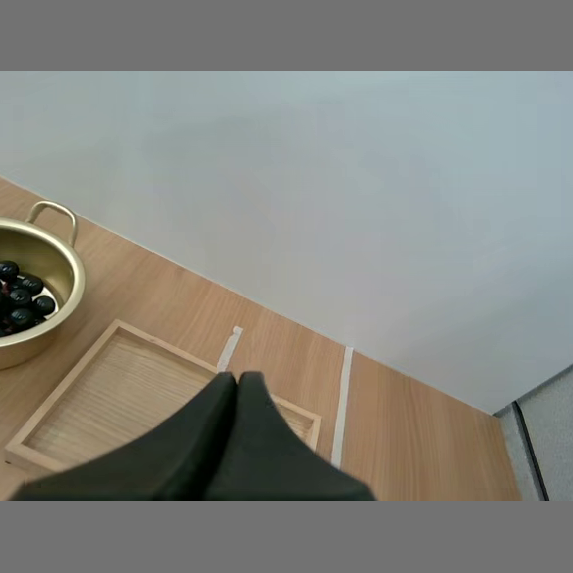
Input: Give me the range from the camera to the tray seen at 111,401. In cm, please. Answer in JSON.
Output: {"result_cm": 38.5}
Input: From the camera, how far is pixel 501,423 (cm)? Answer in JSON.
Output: {"result_cm": 60.9}
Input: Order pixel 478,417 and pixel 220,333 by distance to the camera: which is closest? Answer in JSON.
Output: {"result": "pixel 220,333"}
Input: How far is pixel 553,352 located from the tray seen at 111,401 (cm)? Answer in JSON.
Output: {"result_cm": 54.4}
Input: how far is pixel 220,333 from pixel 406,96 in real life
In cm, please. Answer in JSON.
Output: {"result_cm": 34.6}
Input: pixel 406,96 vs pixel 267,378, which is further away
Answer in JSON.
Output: {"result": "pixel 267,378"}
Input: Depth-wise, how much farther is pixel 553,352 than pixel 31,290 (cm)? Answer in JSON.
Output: {"result_cm": 11.4}
